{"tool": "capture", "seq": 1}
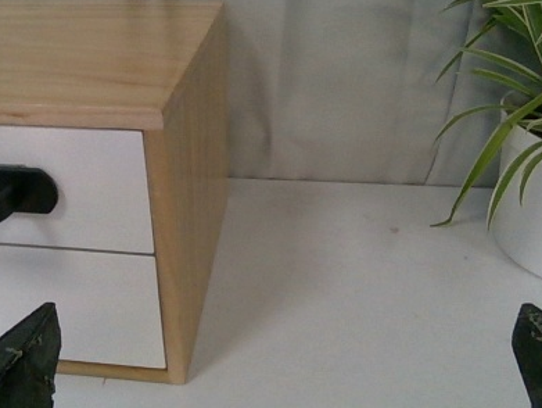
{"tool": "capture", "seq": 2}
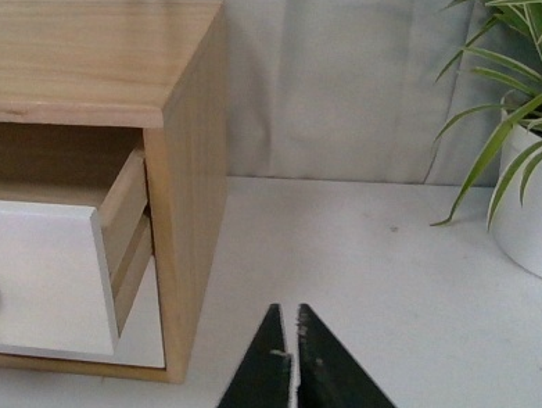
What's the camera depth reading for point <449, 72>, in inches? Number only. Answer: 21.9
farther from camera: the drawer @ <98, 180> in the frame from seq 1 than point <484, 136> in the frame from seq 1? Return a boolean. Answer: False
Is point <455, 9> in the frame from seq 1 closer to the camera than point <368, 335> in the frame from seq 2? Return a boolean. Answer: False
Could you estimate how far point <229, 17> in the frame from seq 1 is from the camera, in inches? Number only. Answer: 20.7
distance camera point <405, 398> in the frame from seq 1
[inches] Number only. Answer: 15.5
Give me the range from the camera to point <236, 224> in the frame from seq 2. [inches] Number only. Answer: 22.1
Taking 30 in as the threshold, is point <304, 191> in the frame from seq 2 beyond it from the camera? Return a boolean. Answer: False
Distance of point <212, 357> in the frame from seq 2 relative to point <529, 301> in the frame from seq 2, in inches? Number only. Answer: 10.8
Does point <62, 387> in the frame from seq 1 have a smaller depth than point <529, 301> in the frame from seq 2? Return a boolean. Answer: True
